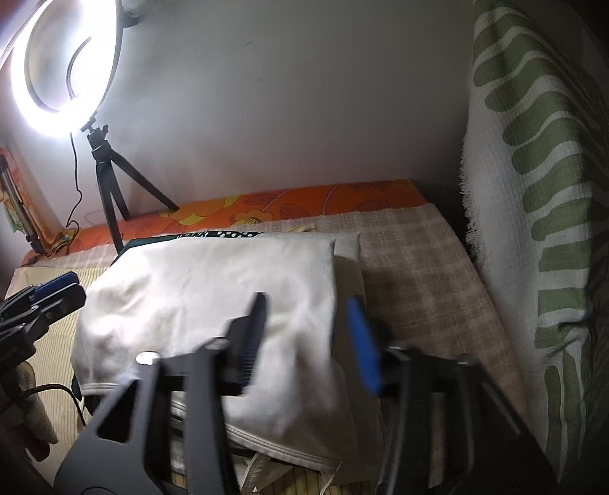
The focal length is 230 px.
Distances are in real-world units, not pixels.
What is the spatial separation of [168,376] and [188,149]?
1.103 feet

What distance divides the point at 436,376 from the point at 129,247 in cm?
30.5

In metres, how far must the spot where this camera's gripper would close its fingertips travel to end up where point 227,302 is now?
0.066

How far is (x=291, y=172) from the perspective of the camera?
365mm

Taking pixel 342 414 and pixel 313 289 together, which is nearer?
pixel 342 414

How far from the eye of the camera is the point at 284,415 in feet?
0.323

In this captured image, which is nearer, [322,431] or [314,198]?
[322,431]

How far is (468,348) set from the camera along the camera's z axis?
175mm

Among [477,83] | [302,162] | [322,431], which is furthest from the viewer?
[302,162]

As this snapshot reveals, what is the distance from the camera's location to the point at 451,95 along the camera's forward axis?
0.265 metres

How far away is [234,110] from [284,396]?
327 millimetres

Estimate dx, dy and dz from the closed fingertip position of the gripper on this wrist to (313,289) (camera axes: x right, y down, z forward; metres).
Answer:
(0.004, -0.004, 0.021)

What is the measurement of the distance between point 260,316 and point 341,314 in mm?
55

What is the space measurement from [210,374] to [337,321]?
84mm

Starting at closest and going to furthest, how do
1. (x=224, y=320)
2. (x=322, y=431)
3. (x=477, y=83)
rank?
(x=322, y=431), (x=224, y=320), (x=477, y=83)

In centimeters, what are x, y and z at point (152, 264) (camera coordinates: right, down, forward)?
(-14.7, 2.4, 19.0)

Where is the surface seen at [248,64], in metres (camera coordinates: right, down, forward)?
(-0.074, -0.225, 0.234)

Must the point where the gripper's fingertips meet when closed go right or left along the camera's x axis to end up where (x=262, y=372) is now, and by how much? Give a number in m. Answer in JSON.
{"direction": "left", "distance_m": 0.026}

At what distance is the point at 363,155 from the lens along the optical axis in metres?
0.350

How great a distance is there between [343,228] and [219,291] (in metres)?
0.187

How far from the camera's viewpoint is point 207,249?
0.192 m

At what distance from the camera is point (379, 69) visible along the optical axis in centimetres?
24.6

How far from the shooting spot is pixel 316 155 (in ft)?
1.135

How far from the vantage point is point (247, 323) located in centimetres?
9.2

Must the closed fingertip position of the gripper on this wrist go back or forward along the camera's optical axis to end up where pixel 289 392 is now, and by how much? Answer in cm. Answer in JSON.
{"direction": "back", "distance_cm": 2.4}

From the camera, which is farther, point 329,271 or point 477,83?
point 477,83

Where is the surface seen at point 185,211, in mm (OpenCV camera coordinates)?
(-206, -48, 362)
